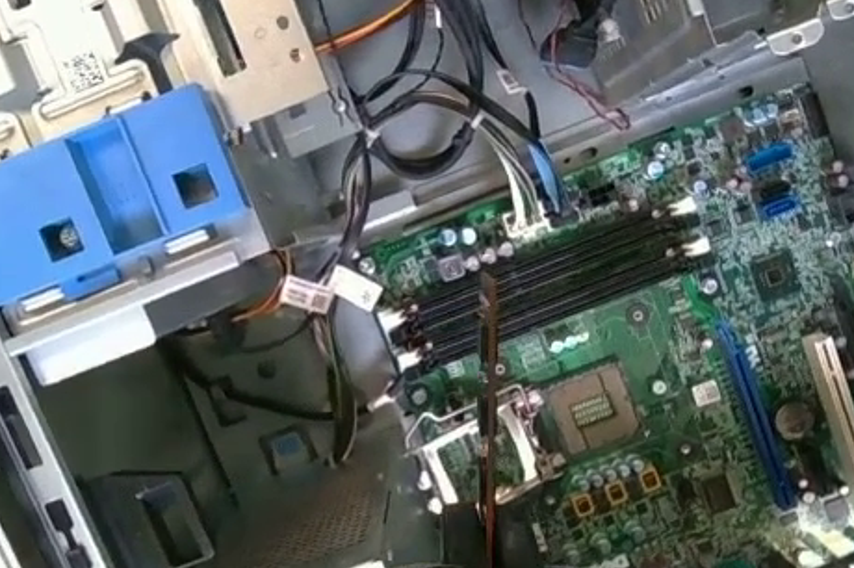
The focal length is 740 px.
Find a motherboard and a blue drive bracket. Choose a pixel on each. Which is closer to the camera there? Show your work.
Motherboard: at (711, 422), depth ≈ 38.0 cm
Blue drive bracket: at (64, 214), depth ≈ 21.3 cm
Comparison: 21.3 < 38.0
Closer to the camera: blue drive bracket
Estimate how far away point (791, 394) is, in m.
0.379
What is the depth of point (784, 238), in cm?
36.7
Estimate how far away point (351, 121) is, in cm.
31.8
